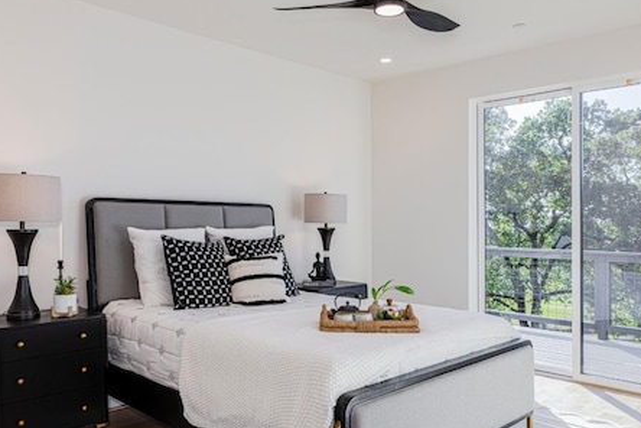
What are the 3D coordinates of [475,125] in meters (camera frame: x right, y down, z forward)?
(1.48, -0.85, 5.21)

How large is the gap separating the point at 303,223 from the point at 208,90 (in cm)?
154

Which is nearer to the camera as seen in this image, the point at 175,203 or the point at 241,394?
the point at 241,394

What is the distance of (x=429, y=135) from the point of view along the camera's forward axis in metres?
5.44

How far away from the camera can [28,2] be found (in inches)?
140

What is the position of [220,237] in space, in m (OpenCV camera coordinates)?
(-0.74, 0.18, 4.09)

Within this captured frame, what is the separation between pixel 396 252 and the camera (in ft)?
18.7

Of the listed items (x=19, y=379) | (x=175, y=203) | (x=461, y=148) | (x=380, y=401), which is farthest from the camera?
(x=461, y=148)

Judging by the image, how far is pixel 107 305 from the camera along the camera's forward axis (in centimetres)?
369

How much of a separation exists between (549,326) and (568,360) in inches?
12.5

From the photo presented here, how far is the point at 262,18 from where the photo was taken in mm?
4003

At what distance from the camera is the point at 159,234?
382cm

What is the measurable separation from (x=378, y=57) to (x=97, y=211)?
274cm

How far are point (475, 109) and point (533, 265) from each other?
5.12 feet

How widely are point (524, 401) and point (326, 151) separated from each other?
315 centimetres

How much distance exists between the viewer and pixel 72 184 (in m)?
3.75

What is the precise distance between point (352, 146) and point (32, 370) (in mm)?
3716

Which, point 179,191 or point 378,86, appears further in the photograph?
point 378,86

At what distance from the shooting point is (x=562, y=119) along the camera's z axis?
4646mm

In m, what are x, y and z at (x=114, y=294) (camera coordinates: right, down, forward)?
(-1.39, 0.54, 3.77)

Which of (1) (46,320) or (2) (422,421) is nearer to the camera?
(2) (422,421)

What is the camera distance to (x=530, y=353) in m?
3.16

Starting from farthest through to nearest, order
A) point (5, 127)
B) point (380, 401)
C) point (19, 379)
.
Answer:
point (5, 127)
point (19, 379)
point (380, 401)
